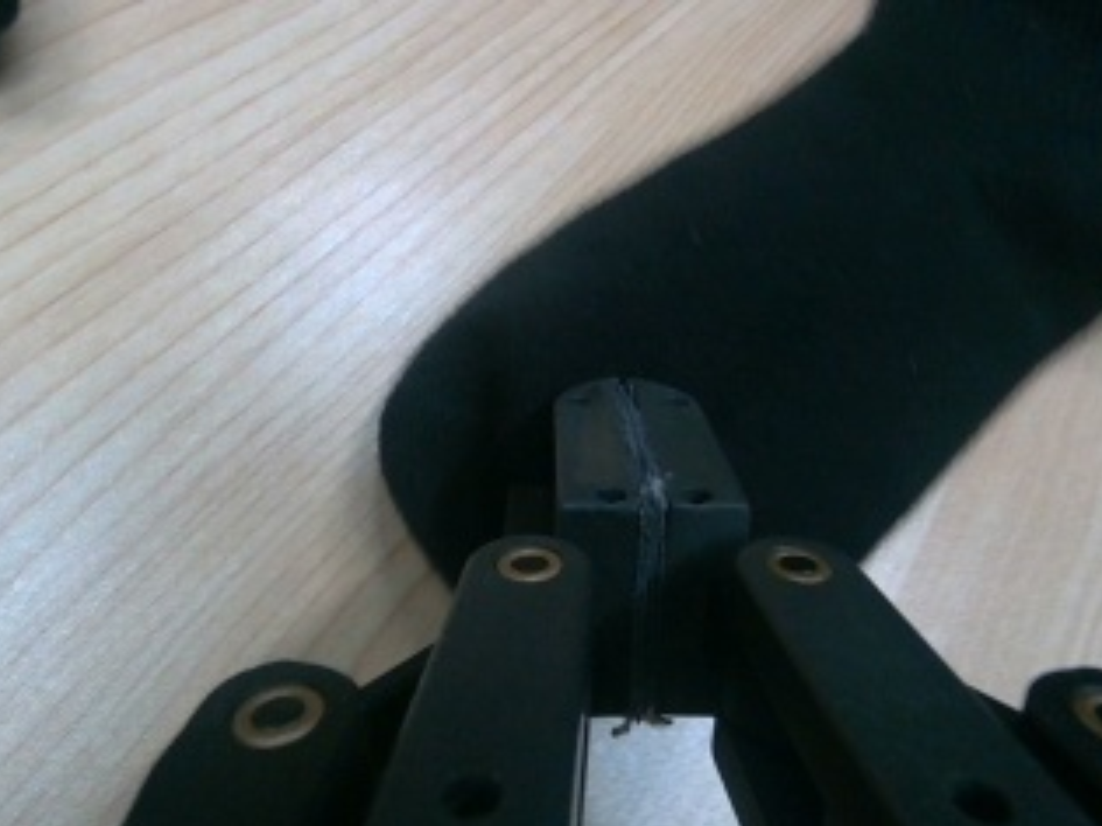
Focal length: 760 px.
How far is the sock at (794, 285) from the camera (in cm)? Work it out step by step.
True size ≈ 7.7 cm
Edge pixels: (698, 148), (929, 478)
Apparent size = √((929 - 698)² + (478 - 148)²) = 403 px
Distance from the camera = focal length · true size / apparent size = 760 · 7.7 / 403 = 14.5 cm
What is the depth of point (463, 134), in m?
0.14
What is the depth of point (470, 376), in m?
0.11
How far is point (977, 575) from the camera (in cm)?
12.6
